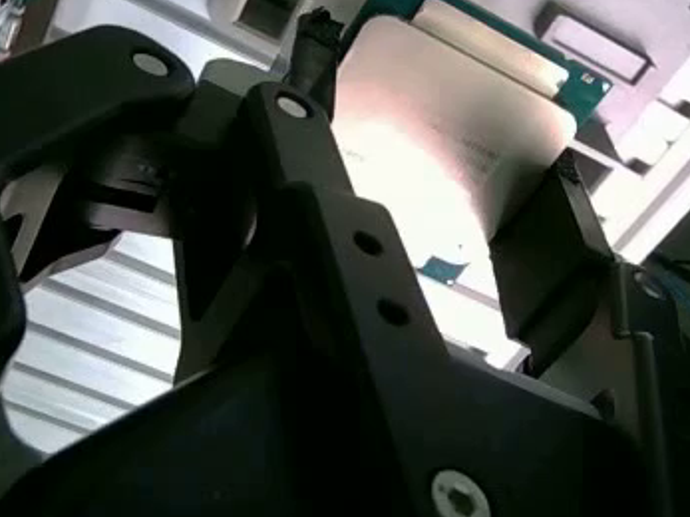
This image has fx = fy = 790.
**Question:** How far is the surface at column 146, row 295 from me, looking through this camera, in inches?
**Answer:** Approximately 19.2 inches.

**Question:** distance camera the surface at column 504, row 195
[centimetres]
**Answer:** Approximately 16.0 centimetres.

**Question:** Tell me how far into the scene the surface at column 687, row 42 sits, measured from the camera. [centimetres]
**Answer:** Approximately 36.8 centimetres.

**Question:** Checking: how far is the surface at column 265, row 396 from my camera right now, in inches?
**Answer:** Approximately 3.0 inches.

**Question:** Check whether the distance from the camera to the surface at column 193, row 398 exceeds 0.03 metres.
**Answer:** Yes.

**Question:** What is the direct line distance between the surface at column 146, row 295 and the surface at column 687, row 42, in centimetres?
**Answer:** Approximately 33.5 centimetres.

